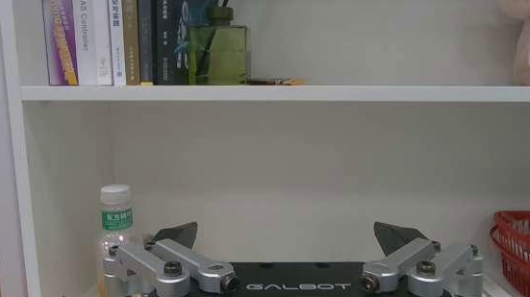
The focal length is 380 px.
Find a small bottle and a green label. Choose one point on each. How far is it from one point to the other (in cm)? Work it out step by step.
Small bottle: at (219, 50), depth ≈ 57.5 cm
Green label: at (114, 219), depth ≈ 52.7 cm
Offset across the image ≈ 28.5 cm
Depth offset = 57.5 − 52.7 = 4.8 cm
Straight-line distance = √(offset across the image² + depth offset²) = √(28.5² + 4.8²) = 28.9 cm
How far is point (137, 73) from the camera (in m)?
0.523
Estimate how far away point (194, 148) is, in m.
0.730
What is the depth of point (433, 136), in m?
0.703
